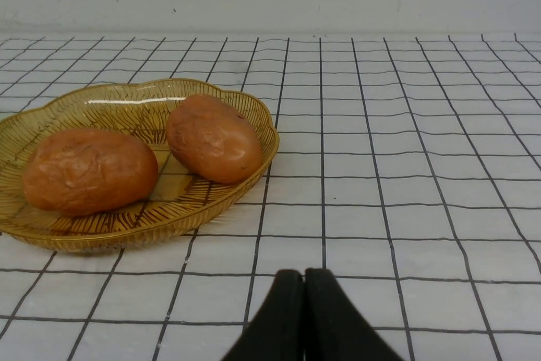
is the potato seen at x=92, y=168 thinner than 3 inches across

yes

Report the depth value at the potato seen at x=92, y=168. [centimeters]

33.8

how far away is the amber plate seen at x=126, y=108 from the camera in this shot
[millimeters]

480

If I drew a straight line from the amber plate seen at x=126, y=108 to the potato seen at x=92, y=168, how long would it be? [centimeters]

15.8

